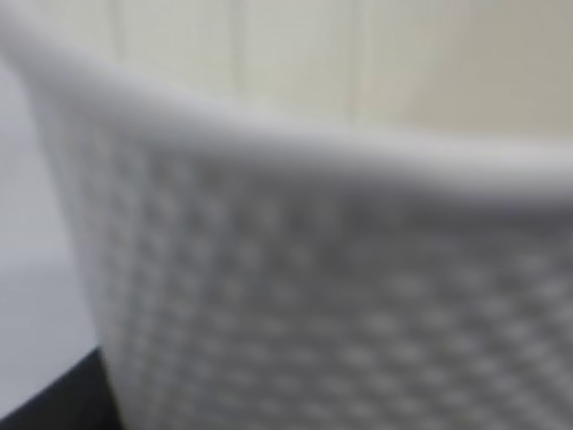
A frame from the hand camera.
### How far away from the viewer does the point at (26, 272) sit (centimeters)?
37.9

### How far away from the viewer does the point at (11, 399) sit (centimeters)?
30.6

### How far away from the viewer does the point at (59, 257) sit (centimeters)?
39.0

